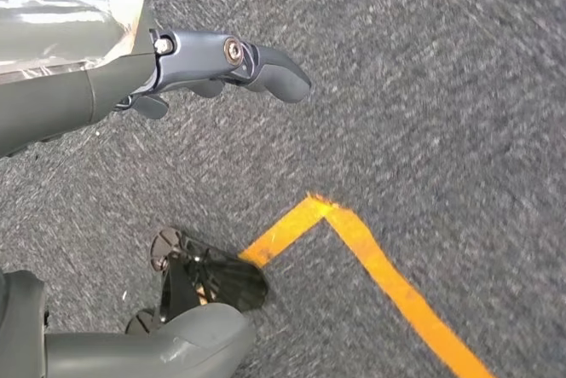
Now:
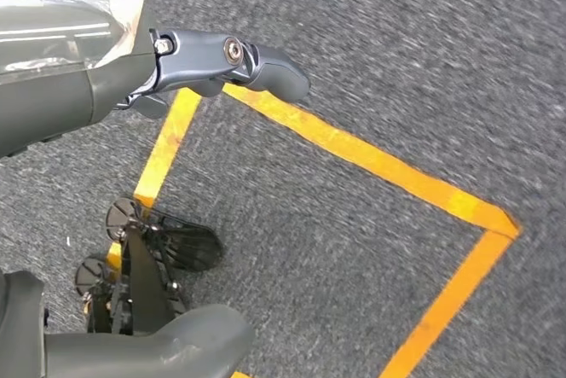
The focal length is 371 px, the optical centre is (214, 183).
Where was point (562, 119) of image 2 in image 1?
out of view
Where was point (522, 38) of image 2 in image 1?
out of view
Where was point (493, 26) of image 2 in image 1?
out of view
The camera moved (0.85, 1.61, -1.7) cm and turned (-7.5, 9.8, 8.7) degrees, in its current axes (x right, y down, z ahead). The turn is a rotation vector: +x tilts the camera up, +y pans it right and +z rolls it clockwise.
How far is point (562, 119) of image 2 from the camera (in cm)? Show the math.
In image 1: out of view, so can't triangulate
Depth by eye ≈ 46.1 cm
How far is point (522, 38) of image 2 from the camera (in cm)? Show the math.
In image 1: out of view, so can't triangulate
Depth by eye ≈ 43.8 cm
